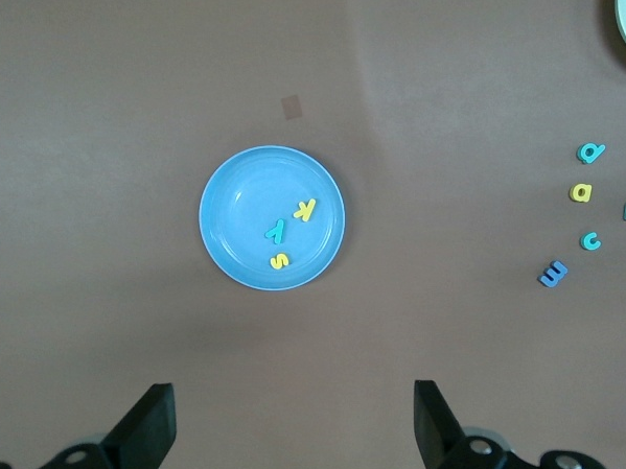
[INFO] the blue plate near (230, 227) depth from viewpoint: 57 cm.
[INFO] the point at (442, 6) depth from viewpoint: 53 cm.
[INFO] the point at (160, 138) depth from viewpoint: 56 cm.
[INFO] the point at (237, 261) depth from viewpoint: 58 cm.
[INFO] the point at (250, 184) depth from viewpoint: 56 cm.
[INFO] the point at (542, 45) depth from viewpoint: 53 cm.
